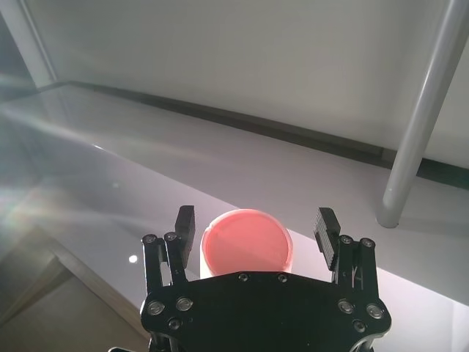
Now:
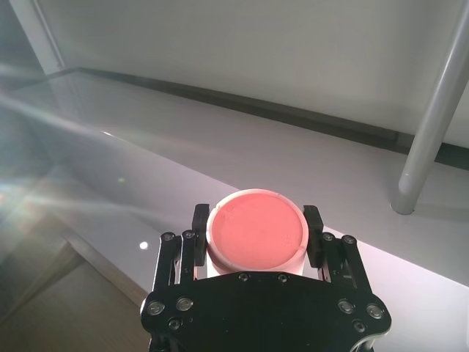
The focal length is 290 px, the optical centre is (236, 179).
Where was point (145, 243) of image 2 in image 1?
[134, 257]
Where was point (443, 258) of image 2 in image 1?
[426, 270]
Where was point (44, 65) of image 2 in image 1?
[36, 78]
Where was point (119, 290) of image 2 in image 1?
[108, 305]
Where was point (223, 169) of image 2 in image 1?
[214, 183]
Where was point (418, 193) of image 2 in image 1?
[402, 207]
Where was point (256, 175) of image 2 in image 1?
[246, 189]
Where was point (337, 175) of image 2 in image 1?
[325, 189]
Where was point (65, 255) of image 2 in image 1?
[53, 269]
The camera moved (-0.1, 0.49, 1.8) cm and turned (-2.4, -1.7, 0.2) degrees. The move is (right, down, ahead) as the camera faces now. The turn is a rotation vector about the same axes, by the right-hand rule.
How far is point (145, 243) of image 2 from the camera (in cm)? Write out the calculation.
Match in image 1: (134, 257)
Lens distortion: small
Without the rotation = (134, 257) rotated by (2.4, 1.7, -0.2) degrees = (145, 244)
Shift in y = 244 - 243 = 1 px, too small to triangulate
Depth by eye: about 134.4 cm
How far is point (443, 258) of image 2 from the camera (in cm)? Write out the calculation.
Match in image 1: (426, 270)
Lens distortion: small
Without the rotation = (426, 270) rotated by (2.4, 1.7, -0.2) degrees = (436, 258)
Shift in x = 436 - 443 = -7 px, too small to triangulate
Depth by eye: about 56.0 cm
